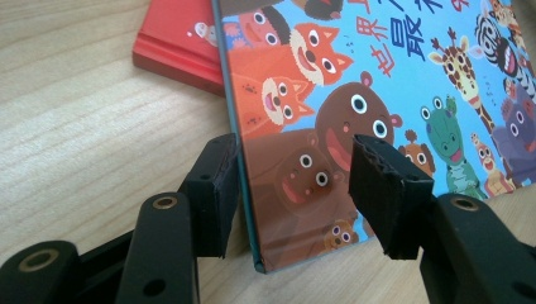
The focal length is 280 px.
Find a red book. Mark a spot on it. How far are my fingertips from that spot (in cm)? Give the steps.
Where the fingertips would meet: at (292, 156), depth: about 11.2 cm
Red book: at (173, 43), depth: about 10.6 cm
Ahead = object depth - fingertip depth = 10.6 - 11.2 = -0.6 cm
Right of the fingertips: about -4.6 cm
Down from the fingertips: about -4.4 cm
Distance = sqrt(ahead^2 + right^2 + down^2) = sqrt((-0.6)^2 + (-4.6)^2 + (-4.4)^2) = 6.4 cm
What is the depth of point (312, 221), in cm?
9.8
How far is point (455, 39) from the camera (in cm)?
18.0
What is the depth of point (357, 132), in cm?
11.5
